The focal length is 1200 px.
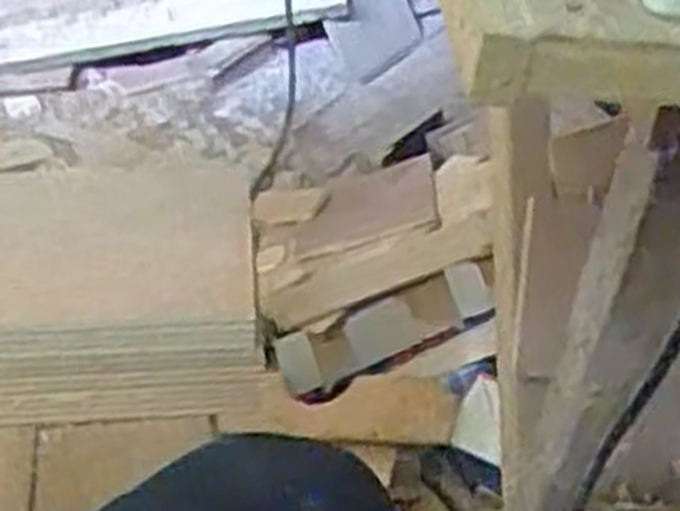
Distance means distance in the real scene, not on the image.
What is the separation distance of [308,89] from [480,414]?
26.59 inches

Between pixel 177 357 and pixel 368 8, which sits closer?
pixel 177 357

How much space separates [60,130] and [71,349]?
81.6 centimetres

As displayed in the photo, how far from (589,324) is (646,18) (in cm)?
26.6

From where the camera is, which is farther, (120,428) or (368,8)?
(368,8)

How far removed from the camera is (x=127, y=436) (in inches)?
25.72

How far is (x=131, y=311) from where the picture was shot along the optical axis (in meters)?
0.609

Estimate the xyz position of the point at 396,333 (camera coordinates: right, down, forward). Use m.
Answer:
(0.049, 0.068, 1.036)

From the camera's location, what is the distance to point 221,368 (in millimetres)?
625

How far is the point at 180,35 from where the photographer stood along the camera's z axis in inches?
58.64

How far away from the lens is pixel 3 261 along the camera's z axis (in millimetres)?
701

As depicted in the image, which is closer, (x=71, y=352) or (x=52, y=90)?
(x=71, y=352)

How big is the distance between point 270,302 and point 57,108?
0.429 m

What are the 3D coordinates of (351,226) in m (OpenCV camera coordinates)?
(0.011, -0.030, 1.259)

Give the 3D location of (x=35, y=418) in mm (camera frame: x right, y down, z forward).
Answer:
(-164, 88, 642)

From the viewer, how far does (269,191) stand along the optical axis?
1.273 meters

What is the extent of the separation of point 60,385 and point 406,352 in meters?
0.432

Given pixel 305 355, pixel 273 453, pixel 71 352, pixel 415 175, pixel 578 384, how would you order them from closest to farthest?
pixel 273 453 → pixel 71 352 → pixel 578 384 → pixel 305 355 → pixel 415 175

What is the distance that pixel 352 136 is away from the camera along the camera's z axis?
1318mm

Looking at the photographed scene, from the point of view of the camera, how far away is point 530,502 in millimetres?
751

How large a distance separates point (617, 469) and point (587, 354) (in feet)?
0.323

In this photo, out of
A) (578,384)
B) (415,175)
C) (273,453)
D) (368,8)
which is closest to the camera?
(273,453)

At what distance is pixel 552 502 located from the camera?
0.735 meters
